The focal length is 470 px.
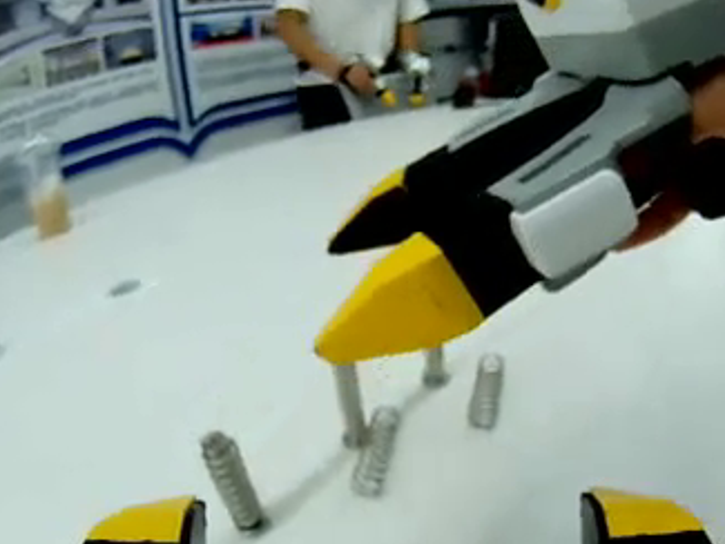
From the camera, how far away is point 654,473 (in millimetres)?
184

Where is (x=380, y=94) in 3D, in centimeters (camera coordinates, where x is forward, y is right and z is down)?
(151.7, 5.6, -59.8)

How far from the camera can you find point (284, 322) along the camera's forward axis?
0.367 m

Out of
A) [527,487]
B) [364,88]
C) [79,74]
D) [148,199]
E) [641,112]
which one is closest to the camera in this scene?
[641,112]

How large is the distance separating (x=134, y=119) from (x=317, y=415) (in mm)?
2152

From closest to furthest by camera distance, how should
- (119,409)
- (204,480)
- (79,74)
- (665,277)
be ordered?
(204,480) → (119,409) → (665,277) → (79,74)

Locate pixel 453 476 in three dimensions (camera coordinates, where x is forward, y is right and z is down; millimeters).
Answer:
(211, 44, 99)

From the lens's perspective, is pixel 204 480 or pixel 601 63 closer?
pixel 601 63

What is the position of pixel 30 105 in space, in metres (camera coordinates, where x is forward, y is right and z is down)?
(1.573, -1.434, -0.713)

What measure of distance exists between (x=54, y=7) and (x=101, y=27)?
260mm

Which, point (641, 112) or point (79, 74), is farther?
point (79, 74)

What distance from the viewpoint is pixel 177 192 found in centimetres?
84.3

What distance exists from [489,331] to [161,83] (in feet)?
7.233

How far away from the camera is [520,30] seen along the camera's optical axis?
2.213 meters

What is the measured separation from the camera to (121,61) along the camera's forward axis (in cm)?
182.2

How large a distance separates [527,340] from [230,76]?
7.774 ft

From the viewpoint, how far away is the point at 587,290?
1.149 feet

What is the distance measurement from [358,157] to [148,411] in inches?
27.91

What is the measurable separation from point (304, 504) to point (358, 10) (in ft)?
5.110

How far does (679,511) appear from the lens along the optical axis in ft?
0.262

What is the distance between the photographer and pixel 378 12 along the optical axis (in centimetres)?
144.0

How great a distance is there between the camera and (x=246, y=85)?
2337 mm

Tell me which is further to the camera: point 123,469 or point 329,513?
point 123,469
